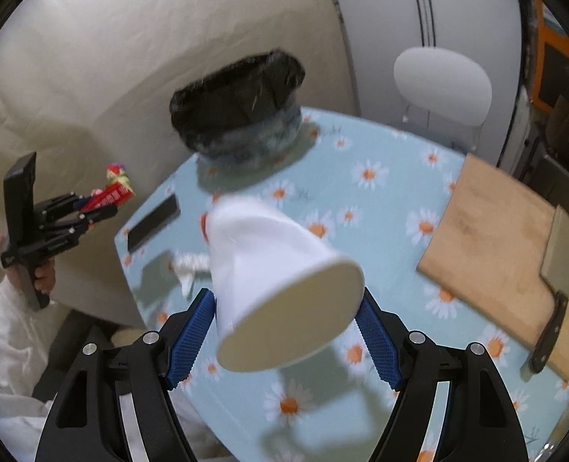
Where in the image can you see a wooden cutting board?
(496, 252)

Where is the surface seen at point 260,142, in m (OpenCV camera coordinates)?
(-0.042, -0.154, 0.381)

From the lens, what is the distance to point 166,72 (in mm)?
438

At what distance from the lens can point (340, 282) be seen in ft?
0.303

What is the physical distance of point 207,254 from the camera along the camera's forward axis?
37.3 centimetres

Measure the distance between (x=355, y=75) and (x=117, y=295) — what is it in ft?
5.614

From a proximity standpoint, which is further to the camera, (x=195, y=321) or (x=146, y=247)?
(x=146, y=247)

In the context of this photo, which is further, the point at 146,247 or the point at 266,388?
the point at 146,247

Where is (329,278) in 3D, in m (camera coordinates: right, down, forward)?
(0.018, 0.019, 0.089)

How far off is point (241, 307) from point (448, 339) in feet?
0.832

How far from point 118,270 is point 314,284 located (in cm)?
81.9

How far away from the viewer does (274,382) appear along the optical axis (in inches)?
9.31

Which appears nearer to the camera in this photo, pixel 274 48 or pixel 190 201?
pixel 190 201

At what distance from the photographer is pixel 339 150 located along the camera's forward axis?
417 mm

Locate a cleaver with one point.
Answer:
(553,282)

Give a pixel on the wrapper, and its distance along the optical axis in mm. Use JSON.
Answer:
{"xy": [112, 192], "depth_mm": 228}

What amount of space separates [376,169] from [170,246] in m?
0.407

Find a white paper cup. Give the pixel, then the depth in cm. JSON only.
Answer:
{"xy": [273, 282], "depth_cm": 8.8}

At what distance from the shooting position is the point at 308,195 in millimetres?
377

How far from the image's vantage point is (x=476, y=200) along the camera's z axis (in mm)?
255

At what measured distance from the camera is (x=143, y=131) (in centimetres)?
48.3
